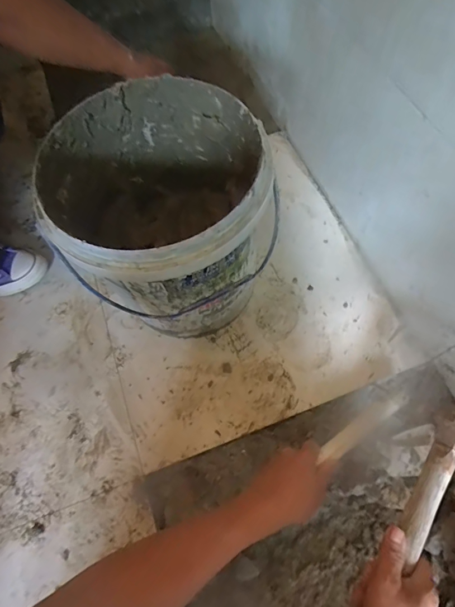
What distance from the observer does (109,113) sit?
51.2 cm

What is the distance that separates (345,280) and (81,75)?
0.841 m

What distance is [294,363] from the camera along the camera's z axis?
63.2 centimetres

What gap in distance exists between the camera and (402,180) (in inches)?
20.43

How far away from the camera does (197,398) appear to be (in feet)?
2.036

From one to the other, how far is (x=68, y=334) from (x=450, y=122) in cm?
66.7

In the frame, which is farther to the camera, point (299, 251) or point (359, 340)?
point (299, 251)

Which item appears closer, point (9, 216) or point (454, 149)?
point (454, 149)

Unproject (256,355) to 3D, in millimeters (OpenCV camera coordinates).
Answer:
(51, 91, 643)

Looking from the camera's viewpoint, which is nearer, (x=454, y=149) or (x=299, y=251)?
(x=454, y=149)

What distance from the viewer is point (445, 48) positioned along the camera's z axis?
38.7cm

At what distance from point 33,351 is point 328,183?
661 mm

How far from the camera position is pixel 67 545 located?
0.542 m

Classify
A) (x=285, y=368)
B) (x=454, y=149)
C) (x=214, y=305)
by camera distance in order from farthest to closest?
1. (x=285, y=368)
2. (x=214, y=305)
3. (x=454, y=149)

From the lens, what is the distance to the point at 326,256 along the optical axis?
2.361 feet

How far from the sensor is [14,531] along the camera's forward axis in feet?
1.815

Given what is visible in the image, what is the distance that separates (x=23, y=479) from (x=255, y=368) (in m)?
0.413

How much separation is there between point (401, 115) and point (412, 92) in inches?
1.35

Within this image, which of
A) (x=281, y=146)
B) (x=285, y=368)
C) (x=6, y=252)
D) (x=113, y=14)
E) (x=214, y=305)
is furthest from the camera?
(x=113, y=14)

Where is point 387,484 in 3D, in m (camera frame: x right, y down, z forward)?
(0.249, 0.282, 0.569)

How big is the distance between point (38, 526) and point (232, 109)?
66.4 centimetres

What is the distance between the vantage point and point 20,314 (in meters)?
0.713

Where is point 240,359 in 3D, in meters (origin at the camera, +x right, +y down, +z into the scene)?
(0.023, 0.098, 0.641)
